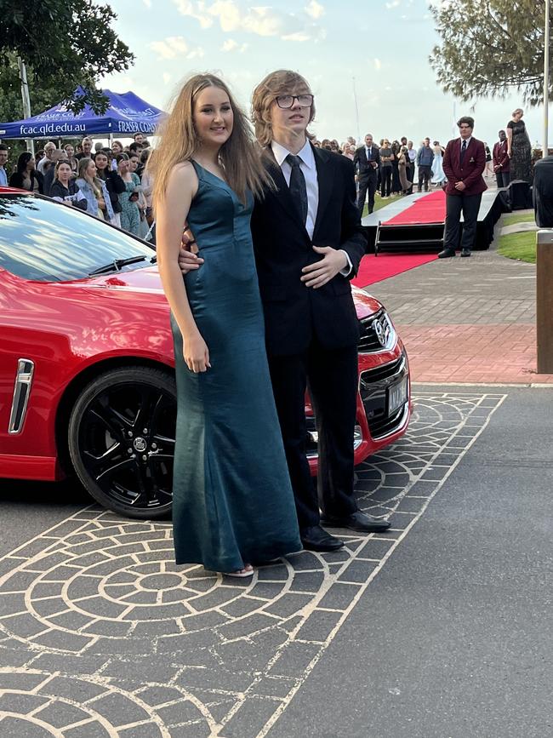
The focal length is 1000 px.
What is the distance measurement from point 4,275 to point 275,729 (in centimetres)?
301

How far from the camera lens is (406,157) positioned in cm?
3706

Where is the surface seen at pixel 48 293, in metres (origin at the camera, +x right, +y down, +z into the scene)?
(-1.14, -0.38, 5.02)

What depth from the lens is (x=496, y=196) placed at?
2219 cm

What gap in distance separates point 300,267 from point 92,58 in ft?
45.3

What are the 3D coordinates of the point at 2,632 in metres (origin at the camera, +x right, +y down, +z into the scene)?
(-1.03, 0.99, 3.77)

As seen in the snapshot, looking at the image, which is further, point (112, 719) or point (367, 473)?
point (367, 473)

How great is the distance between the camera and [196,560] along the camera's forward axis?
4.15 m

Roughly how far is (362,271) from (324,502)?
11.3 metres

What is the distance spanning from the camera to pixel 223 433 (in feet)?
13.1

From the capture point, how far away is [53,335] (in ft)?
15.9

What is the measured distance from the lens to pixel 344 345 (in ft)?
14.1

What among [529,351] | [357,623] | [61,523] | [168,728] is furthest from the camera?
[529,351]

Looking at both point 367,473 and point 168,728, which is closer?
point 168,728

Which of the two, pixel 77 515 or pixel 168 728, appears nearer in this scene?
pixel 168 728

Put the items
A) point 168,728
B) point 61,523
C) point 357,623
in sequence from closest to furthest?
point 168,728 → point 357,623 → point 61,523

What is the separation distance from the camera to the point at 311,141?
14.9ft

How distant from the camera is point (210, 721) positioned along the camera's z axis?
120 inches

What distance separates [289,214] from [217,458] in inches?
40.8

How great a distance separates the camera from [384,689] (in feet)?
10.5

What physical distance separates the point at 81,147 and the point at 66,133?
20.3ft

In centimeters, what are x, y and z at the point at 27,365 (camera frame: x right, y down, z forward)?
(-121, -2, 486)

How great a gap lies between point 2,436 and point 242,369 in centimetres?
161
